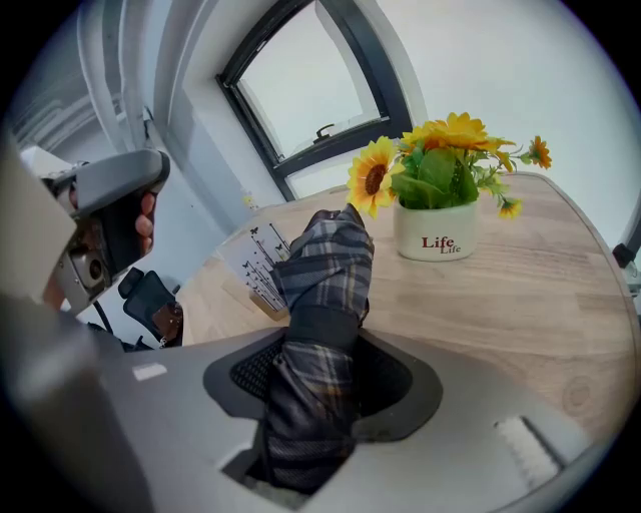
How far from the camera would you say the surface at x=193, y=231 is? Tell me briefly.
Roughly 1175 mm.
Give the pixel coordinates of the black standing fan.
I can't spot any black standing fan.
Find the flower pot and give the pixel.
x=436, y=233
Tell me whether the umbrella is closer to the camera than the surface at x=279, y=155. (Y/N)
Y.
